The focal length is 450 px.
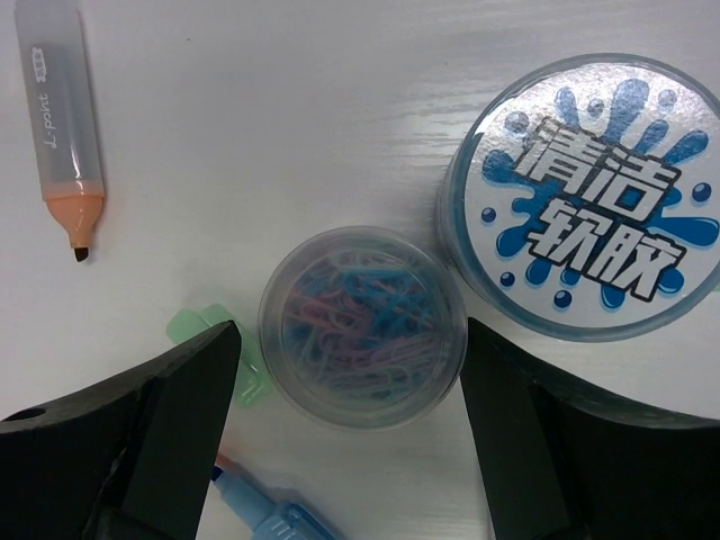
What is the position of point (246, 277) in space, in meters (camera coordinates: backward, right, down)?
(-0.181, -0.047, 0.002)

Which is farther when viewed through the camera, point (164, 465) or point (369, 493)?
point (369, 493)

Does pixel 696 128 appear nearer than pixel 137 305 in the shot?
Yes

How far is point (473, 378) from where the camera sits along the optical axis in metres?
0.13

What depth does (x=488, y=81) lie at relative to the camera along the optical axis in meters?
0.16

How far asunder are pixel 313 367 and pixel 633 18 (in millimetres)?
165

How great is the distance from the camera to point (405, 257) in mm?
120

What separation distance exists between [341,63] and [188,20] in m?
0.07

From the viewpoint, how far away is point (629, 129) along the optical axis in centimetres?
9.4

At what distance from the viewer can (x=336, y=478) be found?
0.603ft

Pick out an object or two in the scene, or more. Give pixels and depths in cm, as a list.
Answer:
- blue pen (270, 516): 17.7 cm
- green cap (252, 384): 17.4 cm
- blue splash label (585, 215): 9.7 cm

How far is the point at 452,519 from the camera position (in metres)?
0.18

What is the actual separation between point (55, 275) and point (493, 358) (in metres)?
0.18

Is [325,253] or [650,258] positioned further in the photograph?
[325,253]

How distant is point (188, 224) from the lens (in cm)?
18.2

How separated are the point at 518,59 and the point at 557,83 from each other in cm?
7.9

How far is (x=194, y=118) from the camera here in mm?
178

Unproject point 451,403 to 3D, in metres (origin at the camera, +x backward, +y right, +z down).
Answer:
(-0.176, 0.035, 0.052)
